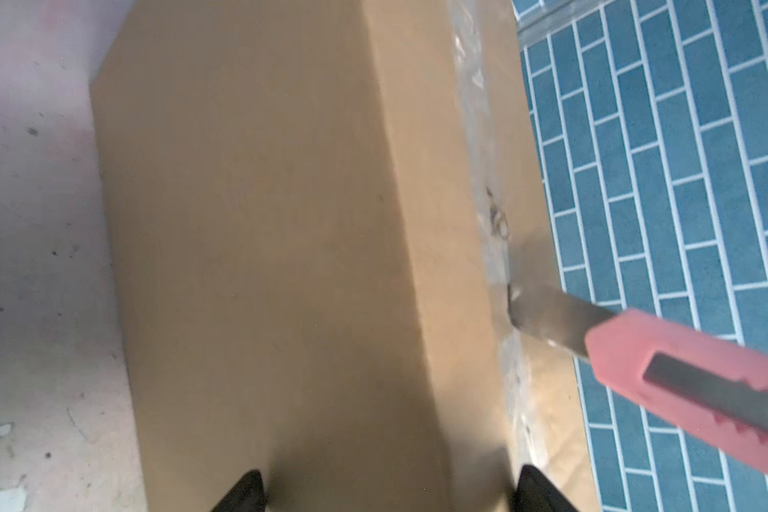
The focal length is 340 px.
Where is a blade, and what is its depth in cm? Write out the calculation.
Location: (551, 315)
Edge pixels: (545, 340), (565, 293)
Span in the image = sqrt((565 - 545)^2 + (340 - 293)^2) = 51 px
Physical span: about 1.6 cm
Depth = focal length * physical span / span in the image = 340 * 1.6 / 51 = 10.7 cm
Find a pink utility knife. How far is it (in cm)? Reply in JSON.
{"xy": [745, 407], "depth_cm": 8.6}
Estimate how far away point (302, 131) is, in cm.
7.7
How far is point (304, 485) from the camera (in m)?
0.08
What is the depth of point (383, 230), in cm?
6.7
